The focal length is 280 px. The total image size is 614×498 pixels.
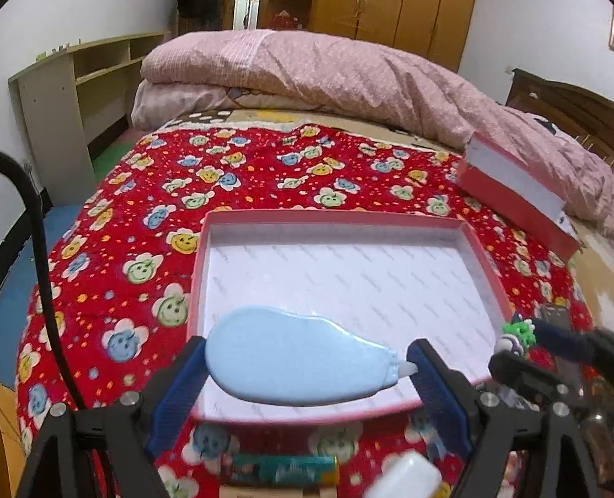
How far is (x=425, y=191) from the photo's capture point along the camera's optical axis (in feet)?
1.267

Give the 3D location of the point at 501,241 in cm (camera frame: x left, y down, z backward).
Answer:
(-27.4, -1.5, -32.6)

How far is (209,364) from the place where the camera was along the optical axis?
9.8cm

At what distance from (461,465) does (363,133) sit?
62.7 cm

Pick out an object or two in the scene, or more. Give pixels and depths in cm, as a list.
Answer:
- wooden clip [278, 496]: 12.5 cm
- pale blue tape dispenser [301, 364]: 9.7 cm
- green tube [285, 467]: 13.9 cm
- red tray [486, 268]: 25.5 cm
- white case [402, 494]: 12.3 cm
- red bedspread [136, 209]: 28.5 cm

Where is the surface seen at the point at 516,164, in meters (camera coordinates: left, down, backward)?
(-0.444, -0.188, -0.454)

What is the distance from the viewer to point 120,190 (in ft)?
1.048

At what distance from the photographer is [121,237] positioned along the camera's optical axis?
0.249 metres

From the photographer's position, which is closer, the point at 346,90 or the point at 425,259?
the point at 425,259

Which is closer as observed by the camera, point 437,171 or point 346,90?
point 437,171

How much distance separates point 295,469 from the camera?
13.9cm

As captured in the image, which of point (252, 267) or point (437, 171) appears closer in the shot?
point (252, 267)

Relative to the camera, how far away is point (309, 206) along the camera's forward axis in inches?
12.39

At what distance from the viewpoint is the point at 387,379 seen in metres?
0.092

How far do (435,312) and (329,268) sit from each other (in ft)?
0.359

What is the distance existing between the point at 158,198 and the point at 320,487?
33.4cm

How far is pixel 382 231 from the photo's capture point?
284 millimetres

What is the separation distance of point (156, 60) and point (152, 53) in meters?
0.048
